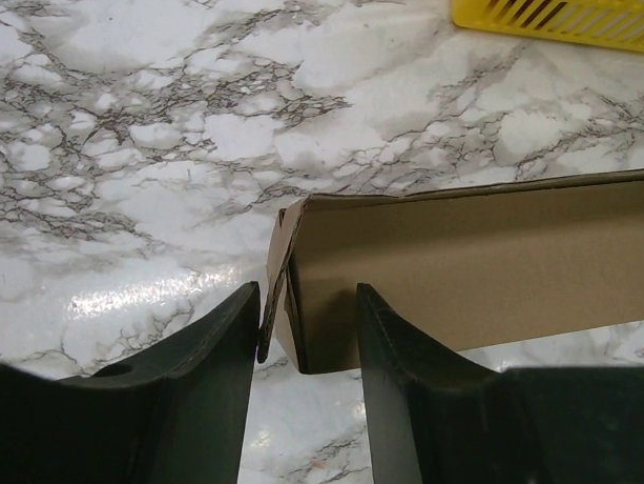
Q: Hey, which is nearer the camera, the box at pixel (458, 269) or the spot at pixel (420, 101)? Use a full sentence.
A: Between the box at pixel (458, 269) and the spot at pixel (420, 101), the one that comes first in depth is the box at pixel (458, 269).
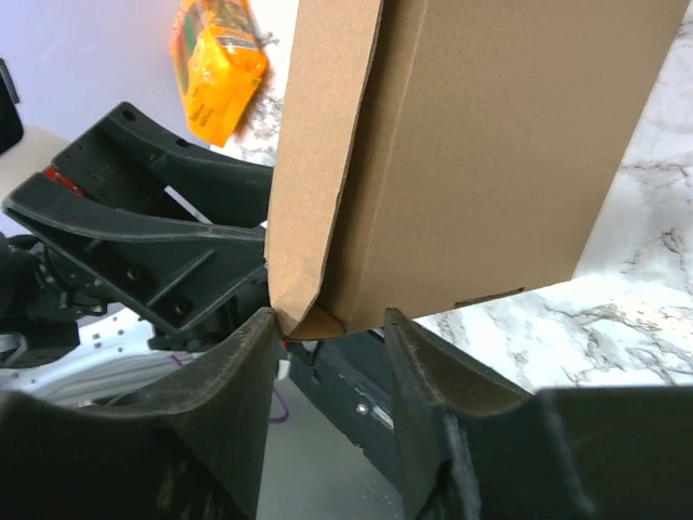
Q: Hey, which is nearer the camera, the packet at pixel (222, 54) or the spot at pixel (55, 130)? Use a full sentence.
A: Between the packet at pixel (222, 54) and the spot at pixel (55, 130), the one that comes first in depth is the packet at pixel (222, 54).
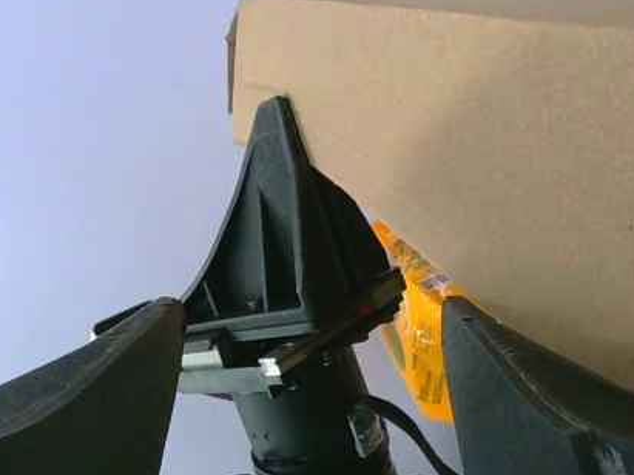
Q: Hey, which is nearer the camera, the cardboard at pixel (579, 139) or the spot at pixel (406, 340)? Use a full sentence.
A: Between the cardboard at pixel (579, 139) and the spot at pixel (406, 340), the one that comes first in depth is the cardboard at pixel (579, 139).
